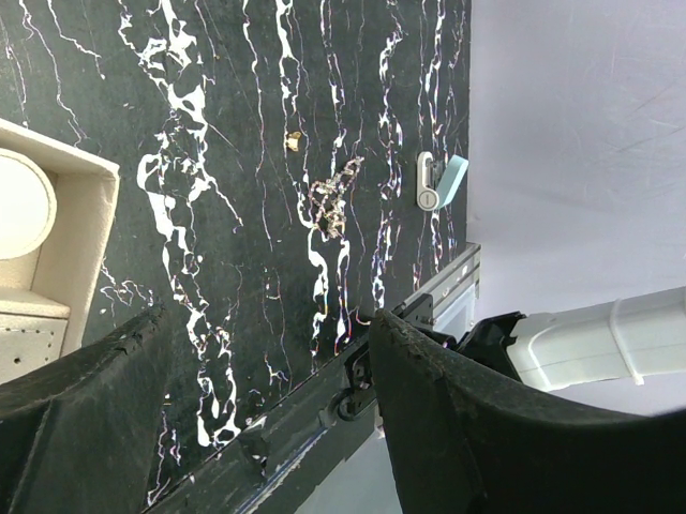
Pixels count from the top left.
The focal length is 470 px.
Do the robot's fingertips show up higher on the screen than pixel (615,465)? Yes.
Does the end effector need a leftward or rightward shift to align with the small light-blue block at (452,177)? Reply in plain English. My answer: right.
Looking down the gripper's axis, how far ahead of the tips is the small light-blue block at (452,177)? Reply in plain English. I'd say 32 cm.
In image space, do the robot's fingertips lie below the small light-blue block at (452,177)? Yes.
